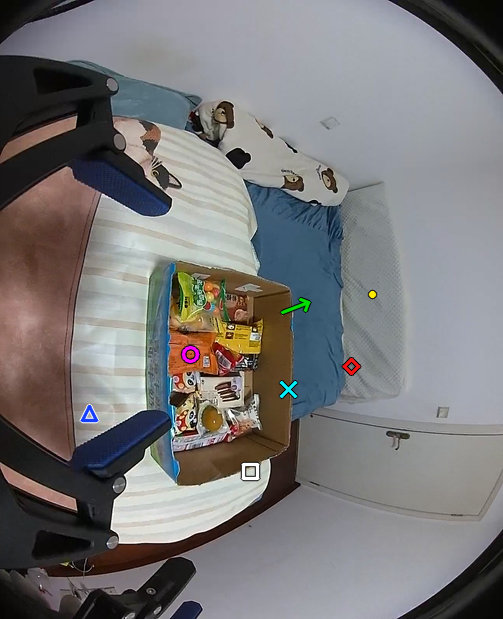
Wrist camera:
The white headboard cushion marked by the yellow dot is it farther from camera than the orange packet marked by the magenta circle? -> yes
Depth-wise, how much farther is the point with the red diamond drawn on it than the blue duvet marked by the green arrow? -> roughly 9.8 in
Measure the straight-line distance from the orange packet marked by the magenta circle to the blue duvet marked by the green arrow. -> roughly 40.9 in
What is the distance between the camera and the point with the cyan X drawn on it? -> roughly 17.4 in
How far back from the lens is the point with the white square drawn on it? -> roughly 18.9 in
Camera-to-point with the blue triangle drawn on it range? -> roughly 11.9 in
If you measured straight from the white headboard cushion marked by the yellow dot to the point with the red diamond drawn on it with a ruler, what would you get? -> roughly 21.1 in
